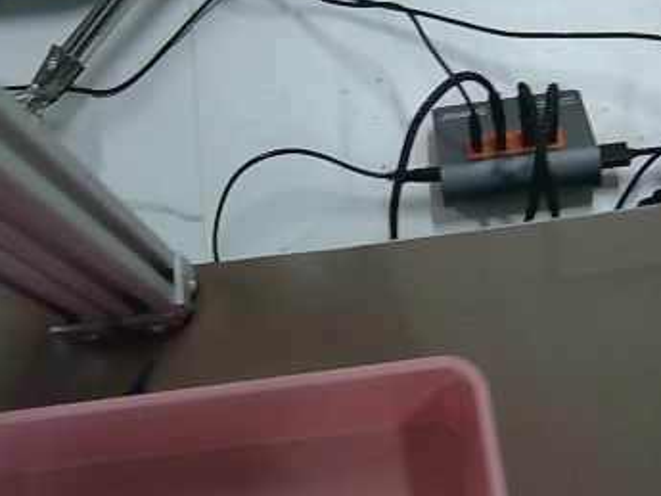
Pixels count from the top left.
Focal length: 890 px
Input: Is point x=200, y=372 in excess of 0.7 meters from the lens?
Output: No.
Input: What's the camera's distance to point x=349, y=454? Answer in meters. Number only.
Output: 0.39
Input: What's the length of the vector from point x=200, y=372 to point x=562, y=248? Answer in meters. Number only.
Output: 0.18
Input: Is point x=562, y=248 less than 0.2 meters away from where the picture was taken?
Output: No.
